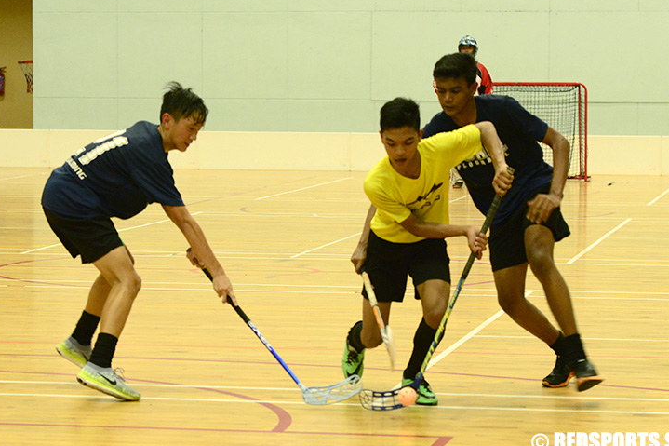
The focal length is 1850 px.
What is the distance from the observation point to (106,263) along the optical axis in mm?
8399

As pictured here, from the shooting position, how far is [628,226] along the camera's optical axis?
2104cm

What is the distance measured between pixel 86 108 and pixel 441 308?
33.2m

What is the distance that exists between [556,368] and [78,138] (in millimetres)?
31430

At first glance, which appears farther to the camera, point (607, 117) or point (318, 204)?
point (607, 117)

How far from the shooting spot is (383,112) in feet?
24.9

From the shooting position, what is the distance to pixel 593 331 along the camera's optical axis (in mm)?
10713

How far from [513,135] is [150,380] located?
2055 mm

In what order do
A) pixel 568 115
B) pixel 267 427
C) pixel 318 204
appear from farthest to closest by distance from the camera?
pixel 568 115 → pixel 318 204 → pixel 267 427

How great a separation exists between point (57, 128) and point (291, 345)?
31.3 m

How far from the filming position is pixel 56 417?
24.7 ft

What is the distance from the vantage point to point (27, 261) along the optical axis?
1595cm

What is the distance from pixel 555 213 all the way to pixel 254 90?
31181mm

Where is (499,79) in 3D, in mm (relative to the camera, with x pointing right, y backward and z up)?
(3363, -37752, 2926)

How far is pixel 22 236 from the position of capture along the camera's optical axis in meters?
19.3

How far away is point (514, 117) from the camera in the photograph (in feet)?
27.9

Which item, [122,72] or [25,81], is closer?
[122,72]

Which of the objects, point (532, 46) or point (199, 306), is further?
point (532, 46)

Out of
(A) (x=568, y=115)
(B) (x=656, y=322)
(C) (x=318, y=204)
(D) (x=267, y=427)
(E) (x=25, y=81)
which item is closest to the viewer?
(D) (x=267, y=427)

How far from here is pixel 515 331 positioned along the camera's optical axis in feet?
35.5

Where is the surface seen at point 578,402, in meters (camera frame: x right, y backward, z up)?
(1.05, -7.96, -0.77)

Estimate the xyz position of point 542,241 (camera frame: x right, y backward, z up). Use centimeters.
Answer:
(93, -827, -8)

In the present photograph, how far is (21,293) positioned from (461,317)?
330 centimetres
